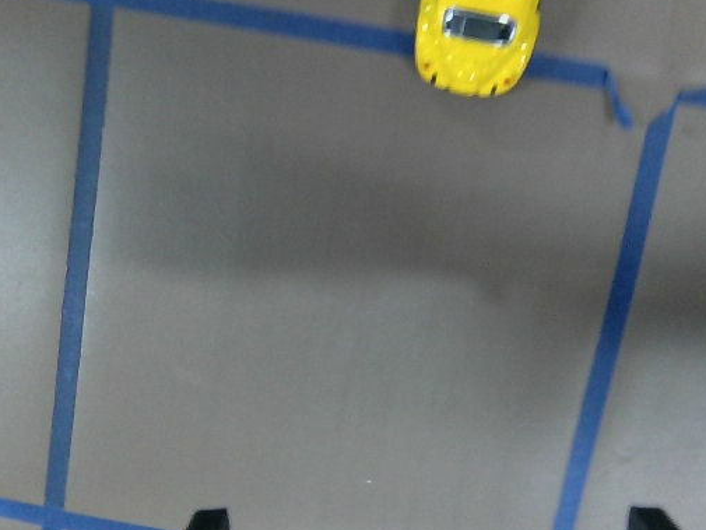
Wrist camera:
Operator: How far back from the lens is the spot at pixel column 80, row 435 in inches? Answer in JSON.
Robot: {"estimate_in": 12}
Operator: Using depth, how far is the spot at pixel column 80, row 435 from the spot at pixel column 469, row 413 in inches? Answer in JSON.
Robot: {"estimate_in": 7}
Operator: Compute the depth of the spot at pixel column 469, row 413 in camera coordinates. I need it in inches. Answer in JSON.
Robot: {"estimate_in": 12}
